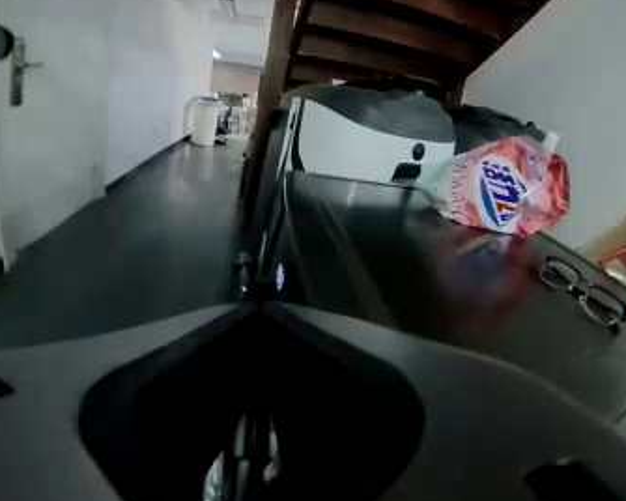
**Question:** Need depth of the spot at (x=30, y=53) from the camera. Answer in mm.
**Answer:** Around 702 millimeters.

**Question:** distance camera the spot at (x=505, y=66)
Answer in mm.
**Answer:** Around 1373 millimeters.

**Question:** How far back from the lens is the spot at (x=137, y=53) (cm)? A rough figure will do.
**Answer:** Around 177 centimeters.

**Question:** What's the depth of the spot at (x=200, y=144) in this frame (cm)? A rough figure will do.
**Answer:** Around 422 centimeters.

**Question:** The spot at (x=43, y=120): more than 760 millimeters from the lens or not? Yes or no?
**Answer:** Yes.

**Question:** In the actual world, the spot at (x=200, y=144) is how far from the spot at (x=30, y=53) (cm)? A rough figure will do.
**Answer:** Around 366 centimeters.

